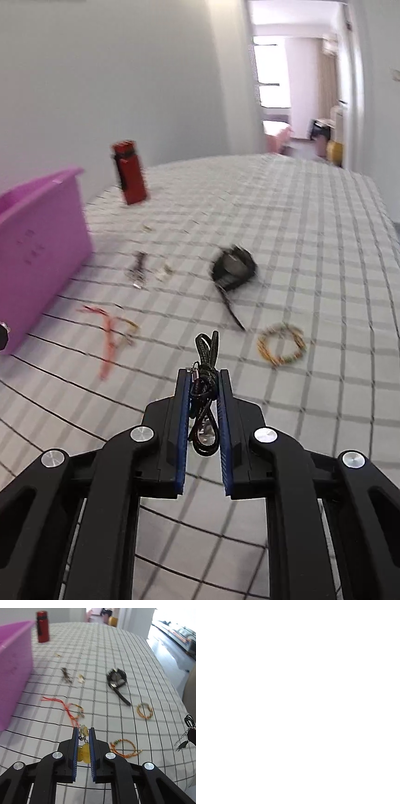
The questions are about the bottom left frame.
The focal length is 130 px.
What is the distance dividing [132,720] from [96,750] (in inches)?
10.70

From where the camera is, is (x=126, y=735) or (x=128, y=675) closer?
(x=126, y=735)

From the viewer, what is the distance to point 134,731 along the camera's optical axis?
0.319 meters

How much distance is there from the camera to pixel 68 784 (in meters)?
0.212

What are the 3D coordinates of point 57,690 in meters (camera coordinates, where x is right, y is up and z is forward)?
(-0.125, 0.047, 0.369)

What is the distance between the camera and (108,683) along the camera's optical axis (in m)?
0.407

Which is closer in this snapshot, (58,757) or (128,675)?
(58,757)

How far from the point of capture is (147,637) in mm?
1971

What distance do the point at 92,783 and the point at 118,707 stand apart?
218 millimetres

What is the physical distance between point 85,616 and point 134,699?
2.258 meters

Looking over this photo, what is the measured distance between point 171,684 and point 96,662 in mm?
354

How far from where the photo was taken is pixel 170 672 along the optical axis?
2359 millimetres

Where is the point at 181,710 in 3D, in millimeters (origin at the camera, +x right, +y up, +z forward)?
(316, -20, 401)

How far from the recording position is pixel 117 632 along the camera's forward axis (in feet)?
2.810

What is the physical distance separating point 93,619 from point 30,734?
5.061 meters

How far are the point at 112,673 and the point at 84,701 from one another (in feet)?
0.440

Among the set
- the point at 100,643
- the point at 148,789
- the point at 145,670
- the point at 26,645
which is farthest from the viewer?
the point at 100,643

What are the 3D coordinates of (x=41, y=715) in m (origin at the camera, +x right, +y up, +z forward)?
(-0.148, -0.025, 0.305)

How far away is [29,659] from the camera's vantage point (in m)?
0.361

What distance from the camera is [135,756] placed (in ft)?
0.901

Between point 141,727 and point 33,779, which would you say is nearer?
point 33,779

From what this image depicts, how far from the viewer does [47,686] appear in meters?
0.374

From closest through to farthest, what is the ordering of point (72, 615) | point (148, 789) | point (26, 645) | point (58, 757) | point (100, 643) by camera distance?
point (148, 789) < point (58, 757) < point (26, 645) < point (100, 643) < point (72, 615)
